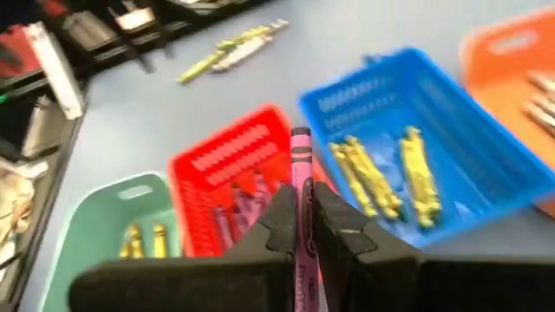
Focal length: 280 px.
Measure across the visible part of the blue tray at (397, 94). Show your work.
Real span: about 15.3 cm
Edges: (336, 82), (488, 221)
Apparent span = sqrt((488 - 336)^2 + (221 - 82)^2) = 206 px
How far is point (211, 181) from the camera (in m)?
0.273
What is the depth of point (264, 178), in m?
0.271
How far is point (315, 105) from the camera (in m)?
0.257
